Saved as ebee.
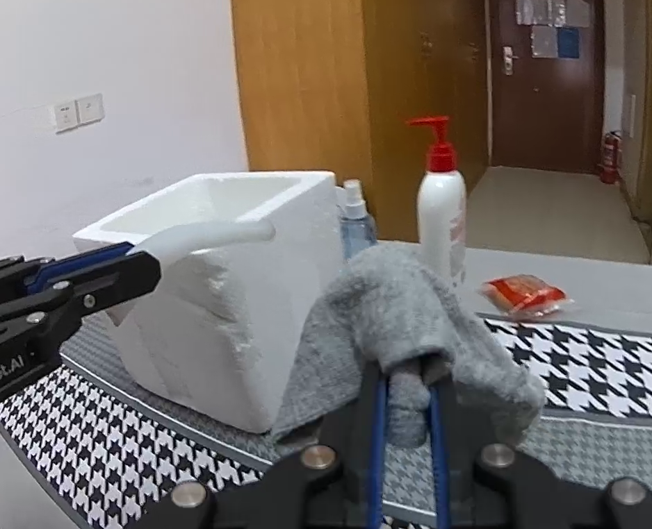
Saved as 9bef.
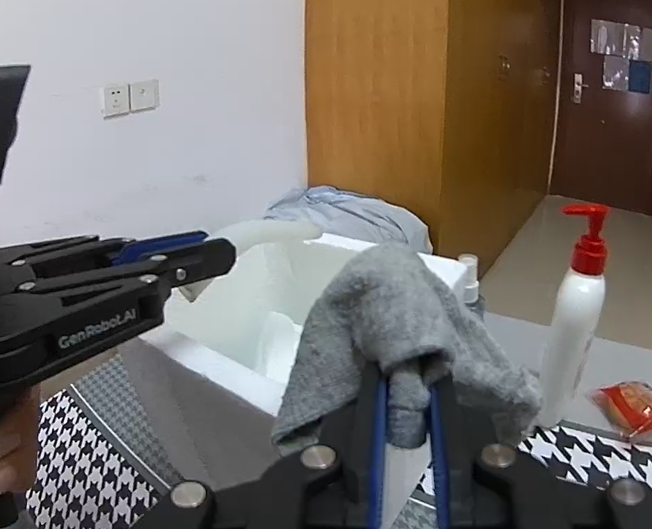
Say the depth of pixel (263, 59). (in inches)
54

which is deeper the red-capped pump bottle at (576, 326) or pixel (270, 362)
pixel (270, 362)

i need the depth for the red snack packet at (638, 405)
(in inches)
12

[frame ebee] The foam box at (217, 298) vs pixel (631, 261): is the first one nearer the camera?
yes

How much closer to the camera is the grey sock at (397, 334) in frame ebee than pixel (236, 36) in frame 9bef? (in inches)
45

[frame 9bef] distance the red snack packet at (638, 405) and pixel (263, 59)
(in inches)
58

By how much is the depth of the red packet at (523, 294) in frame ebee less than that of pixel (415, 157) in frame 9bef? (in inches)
40

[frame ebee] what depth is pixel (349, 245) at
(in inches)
19

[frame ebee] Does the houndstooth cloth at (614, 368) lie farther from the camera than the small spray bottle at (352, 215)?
no

